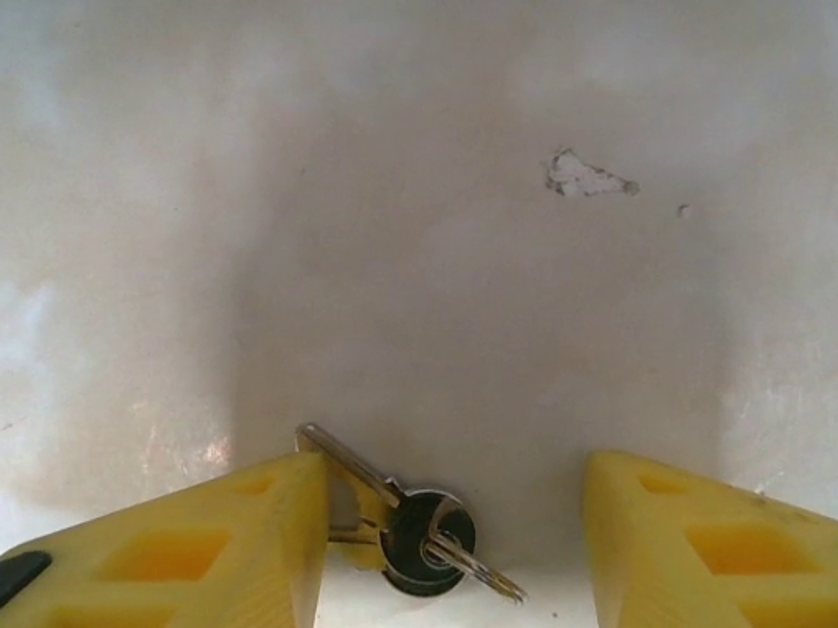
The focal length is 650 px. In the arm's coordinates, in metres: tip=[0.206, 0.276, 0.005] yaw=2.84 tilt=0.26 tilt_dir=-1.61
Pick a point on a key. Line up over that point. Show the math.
Key: pixel (403, 521)
Spot straight below the gripper: (456, 484)
Error right in the picture ≈ -0.008 m
Error up in the picture ≈ -0.006 m
Picture right, in the arm's axes = (cos(yaw), sin(yaw)) = (cos(2.84), sin(2.84)) = (-0.955, 0.297)
Picture up, in the arm's axes = (-sin(yaw), cos(yaw)) = (-0.297, -0.955)
Move = error right * picture right + error up * picture up = -0.008 * (-0.955, 0.297) + (-0.006) * (-0.297, -0.955) = (0.009, 0.003) m
New position = tip + move = (0.206, 0.276) + (0.009, 0.003) = (0.215, 0.279) m
Distance to move = sqrt(0.009^2 + 0.003^2) = 0.009 m
Lined up already (within 0.02 m)? 0.009 < 0.02, so yes
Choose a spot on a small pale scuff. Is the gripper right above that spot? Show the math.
Small pale scuff: pixel (584, 175)
Spot straight below the gripper: (456, 484)
Error right in the picture ≈ 0.017 m
Error up in the picture ≈ 0.044 m
Picture right, in the arm's axes = (cos(yaw), sin(yaw)) = (cos(2.84), sin(2.84)) = (-0.955, 0.297)
Picture up, in the arm's axes = (-sin(yaw), cos(yaw)) = (-0.297, -0.955)
Move = error right * picture right + error up * picture up = 0.017 * (-0.955, 0.297) + 0.044 * (-0.297, -0.955) = (-0.029, -0.037) m
New position = tip + move = (0.206, 0.276) + (-0.029, -0.037) = (0.177, 0.239) m
Distance to move = sqrt((-0.029)^2 + (-0.037)^2) = 0.047 m
Lined up (within 0.02 m)? 0.047 >= 0.02, so no
